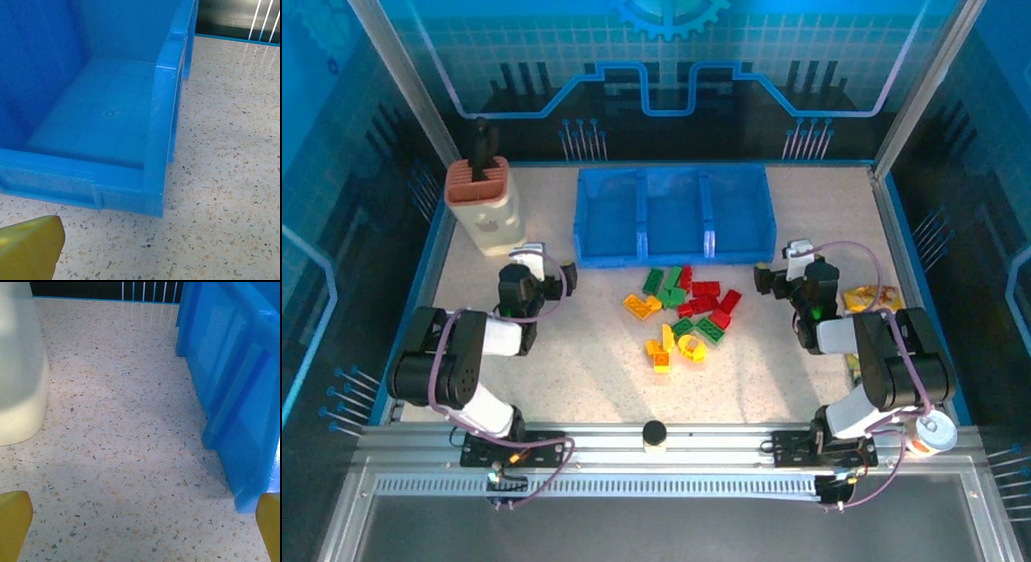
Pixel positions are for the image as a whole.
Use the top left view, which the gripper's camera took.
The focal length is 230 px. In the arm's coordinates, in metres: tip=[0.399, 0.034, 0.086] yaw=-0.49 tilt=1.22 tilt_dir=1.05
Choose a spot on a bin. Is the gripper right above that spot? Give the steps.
Bin: pixel (161, 116)
Where the gripper would land: (168, 275)
Gap right in the picture ~ -0.008 m
Gap up in the picture ~ 0.048 m
Picture right, in the arm's axes = (cos(yaw), sin(yaw)) = (cos(-0.49), sin(-0.49)) = (0.882, -0.471)
Picture up, in the arm's axes = (-sin(yaw), cos(yaw)) = (0.471, 0.882)
Move = gap right * picture right + gap up * picture up = -0.008 * (0.882, -0.471) + 0.048 * (0.471, 0.882) = (0.016, 0.046) m
Target = tip + move = (0.399, 0.034) + (0.016, 0.046) = (0.415, 0.080) m
Distance to move = sqrt(0.016**2 + 0.046**2) = 0.049 m
Lined up (within 0.02 m)? 0.049 >= 0.02, so no
